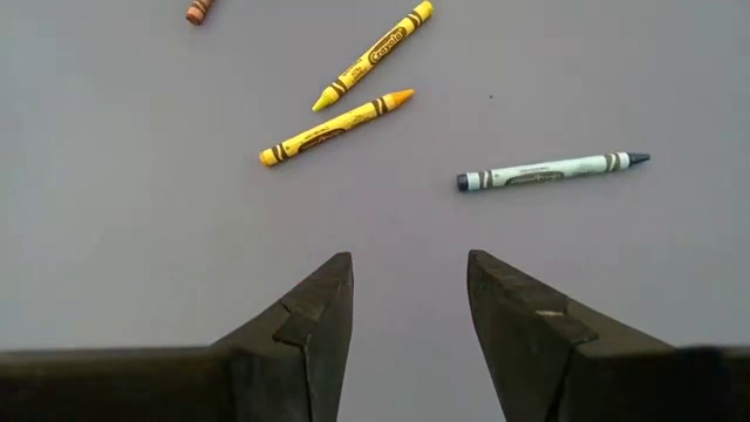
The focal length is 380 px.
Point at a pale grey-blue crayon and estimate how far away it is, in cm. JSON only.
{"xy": [556, 170], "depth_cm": 18.7}
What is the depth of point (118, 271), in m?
0.21
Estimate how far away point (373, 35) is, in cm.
22.7
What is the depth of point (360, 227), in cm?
19.6
